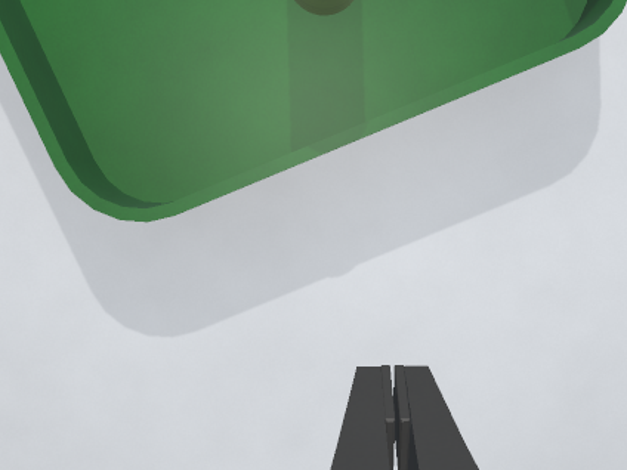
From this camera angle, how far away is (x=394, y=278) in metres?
0.24

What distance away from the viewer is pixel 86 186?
20.7 cm

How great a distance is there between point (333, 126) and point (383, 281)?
5.8cm

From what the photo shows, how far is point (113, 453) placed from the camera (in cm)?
24.7

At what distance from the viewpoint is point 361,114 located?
0.754 feet

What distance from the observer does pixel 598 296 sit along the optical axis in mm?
240

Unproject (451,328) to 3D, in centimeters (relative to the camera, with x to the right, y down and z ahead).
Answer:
(5.1, 3.5, 24.1)

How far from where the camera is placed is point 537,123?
0.23m

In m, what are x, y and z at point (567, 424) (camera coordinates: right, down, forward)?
(0.097, 0.072, 0.246)

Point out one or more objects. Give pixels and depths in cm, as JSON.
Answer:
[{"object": "tray", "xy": [212, 28], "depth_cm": 22.7}]

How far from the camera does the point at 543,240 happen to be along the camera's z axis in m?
0.24

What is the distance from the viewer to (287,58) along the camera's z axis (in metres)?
0.23
